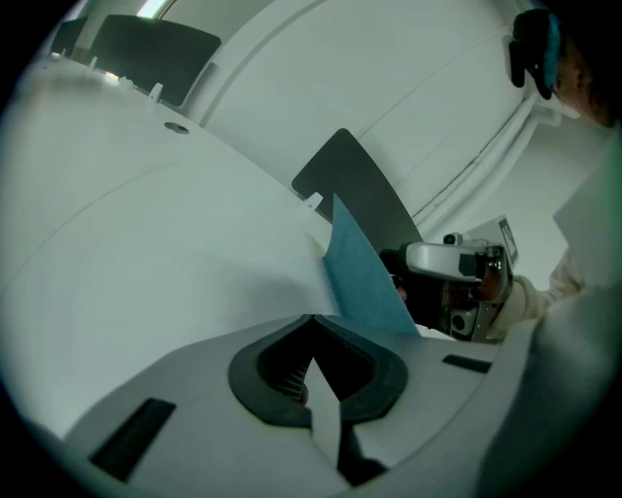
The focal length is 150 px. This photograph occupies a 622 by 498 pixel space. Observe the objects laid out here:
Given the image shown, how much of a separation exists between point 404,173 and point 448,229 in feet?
1.563

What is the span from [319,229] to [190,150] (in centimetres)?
38.8

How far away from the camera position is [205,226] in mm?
165

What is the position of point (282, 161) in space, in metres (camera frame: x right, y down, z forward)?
(-0.110, -0.311, 0.493)

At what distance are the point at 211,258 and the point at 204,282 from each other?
1.26 inches

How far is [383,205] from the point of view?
51.0 cm

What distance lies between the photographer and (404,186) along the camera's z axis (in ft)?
1.965

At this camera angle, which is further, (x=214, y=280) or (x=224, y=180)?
(x=224, y=180)

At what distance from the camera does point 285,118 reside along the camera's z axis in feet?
1.304

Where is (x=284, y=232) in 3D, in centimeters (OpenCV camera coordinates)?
(-5.6, -2.6, 29.2)

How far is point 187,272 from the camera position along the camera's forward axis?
0.116 meters

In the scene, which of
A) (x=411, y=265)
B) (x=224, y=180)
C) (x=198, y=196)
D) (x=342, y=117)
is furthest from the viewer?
(x=342, y=117)

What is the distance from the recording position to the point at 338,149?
38.1cm

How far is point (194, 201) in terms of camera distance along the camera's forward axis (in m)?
0.172

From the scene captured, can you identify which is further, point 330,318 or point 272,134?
point 272,134

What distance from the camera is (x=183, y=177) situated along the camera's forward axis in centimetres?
17.7

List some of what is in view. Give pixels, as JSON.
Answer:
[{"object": "blue cover", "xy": [365, 276]}]

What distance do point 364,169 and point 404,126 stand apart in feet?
1.003
